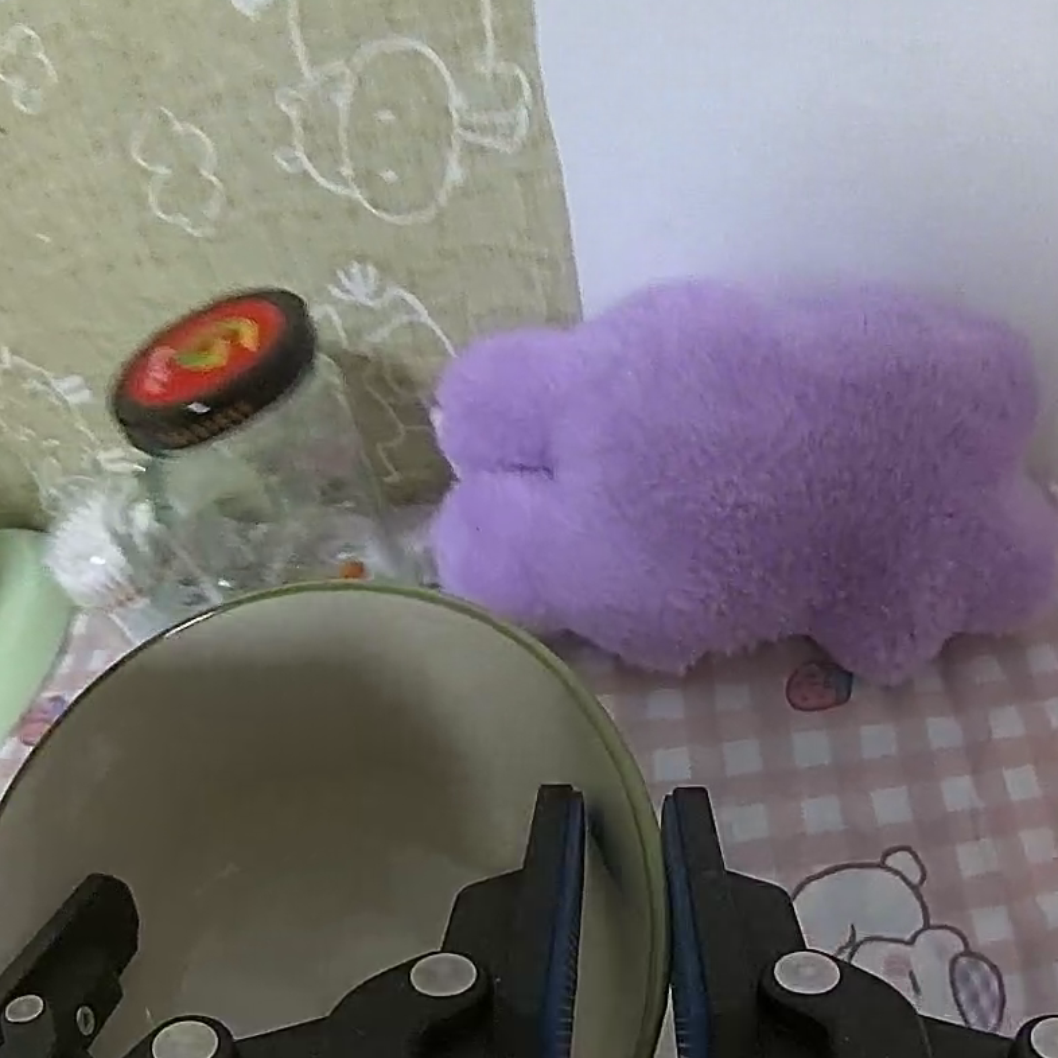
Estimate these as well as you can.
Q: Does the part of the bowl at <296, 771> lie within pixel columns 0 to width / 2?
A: Yes.
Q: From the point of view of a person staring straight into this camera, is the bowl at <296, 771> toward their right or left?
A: Right.
